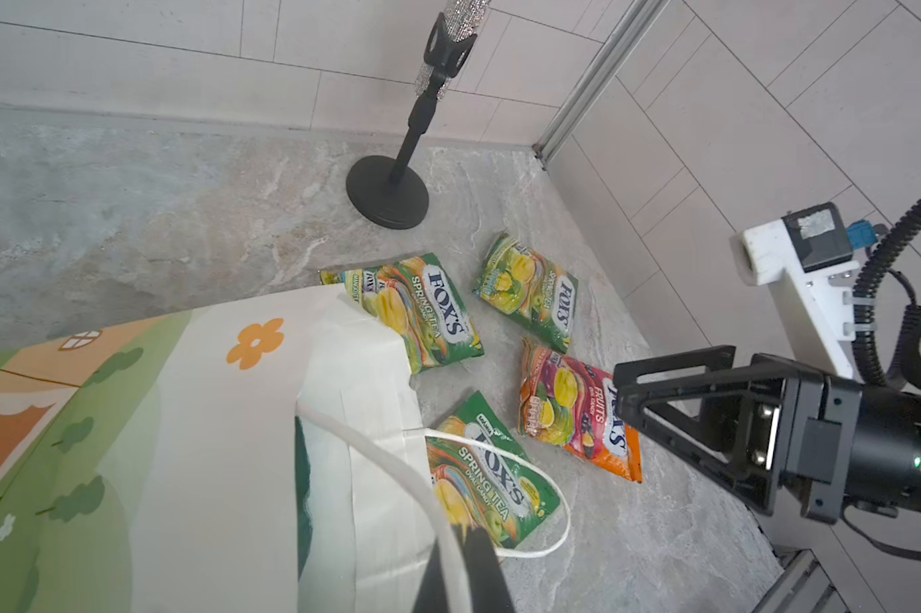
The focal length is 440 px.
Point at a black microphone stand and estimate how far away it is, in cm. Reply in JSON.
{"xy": [387, 190], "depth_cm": 58.0}
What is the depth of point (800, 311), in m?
0.23
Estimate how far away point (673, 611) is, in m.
0.46
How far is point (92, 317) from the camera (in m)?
0.37
